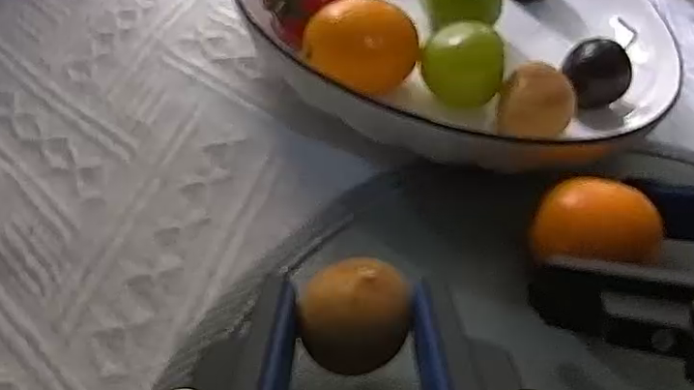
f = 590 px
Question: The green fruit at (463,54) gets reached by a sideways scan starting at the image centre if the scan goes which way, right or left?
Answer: right

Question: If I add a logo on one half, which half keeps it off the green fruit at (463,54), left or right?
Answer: left

